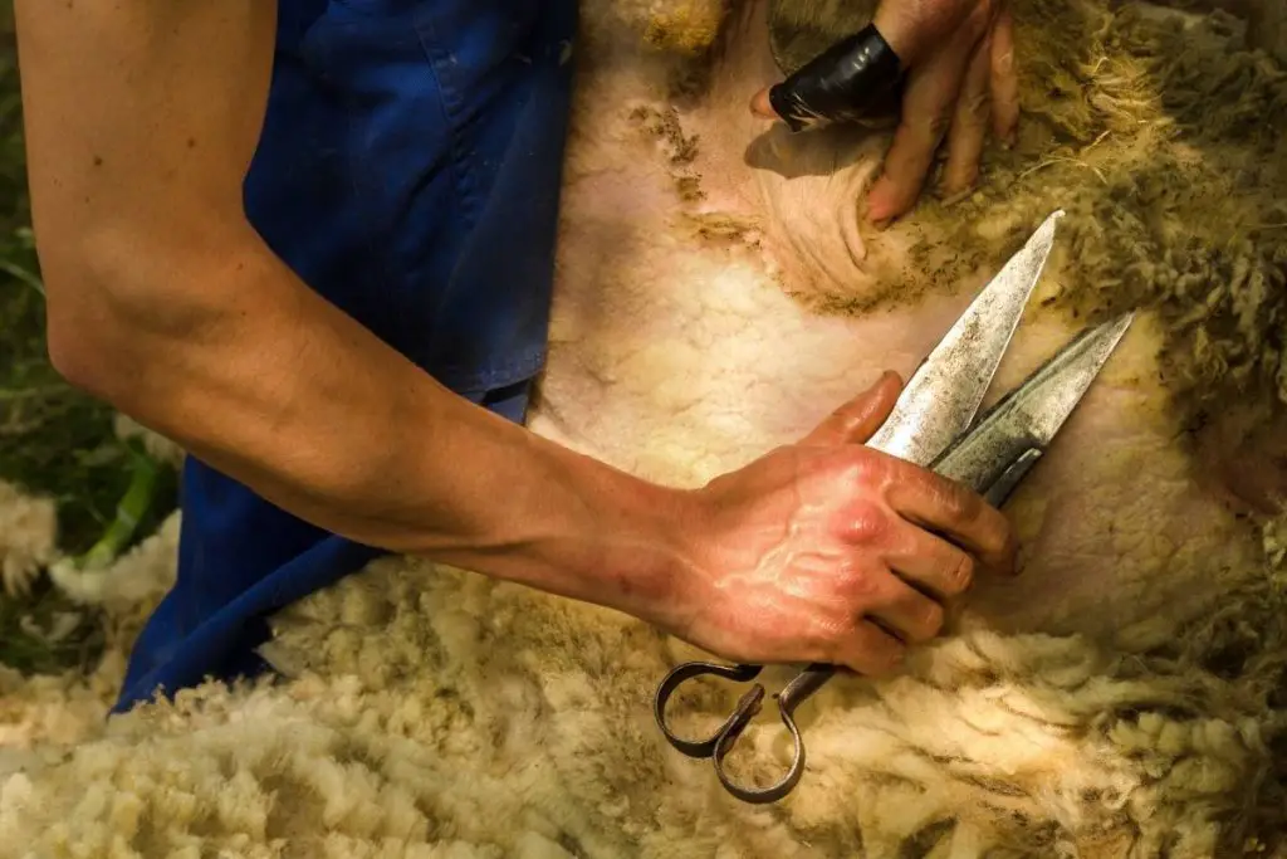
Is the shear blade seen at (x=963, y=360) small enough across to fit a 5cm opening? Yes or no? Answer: Yes
